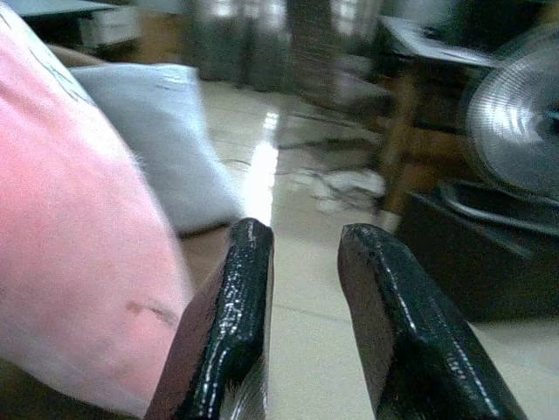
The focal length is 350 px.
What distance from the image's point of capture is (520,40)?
1.120 metres

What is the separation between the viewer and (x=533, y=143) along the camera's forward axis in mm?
920

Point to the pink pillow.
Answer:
(70, 236)

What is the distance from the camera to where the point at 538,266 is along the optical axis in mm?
897

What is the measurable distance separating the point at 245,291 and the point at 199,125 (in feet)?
2.399

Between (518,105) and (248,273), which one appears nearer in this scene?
(248,273)

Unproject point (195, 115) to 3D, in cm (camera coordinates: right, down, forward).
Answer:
(-18.1, -19.1, 75.7)

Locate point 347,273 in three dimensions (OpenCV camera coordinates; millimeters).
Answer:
(18, 19, 97)

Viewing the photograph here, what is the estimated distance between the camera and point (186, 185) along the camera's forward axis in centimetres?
69.3

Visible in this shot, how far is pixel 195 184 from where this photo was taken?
700 millimetres

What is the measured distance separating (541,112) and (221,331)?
1116mm

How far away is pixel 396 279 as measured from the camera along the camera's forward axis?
0.068 meters

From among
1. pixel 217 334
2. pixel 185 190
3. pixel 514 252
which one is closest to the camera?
pixel 217 334

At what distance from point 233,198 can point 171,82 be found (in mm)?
284

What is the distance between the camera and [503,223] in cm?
95.5

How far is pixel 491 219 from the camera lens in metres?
0.962
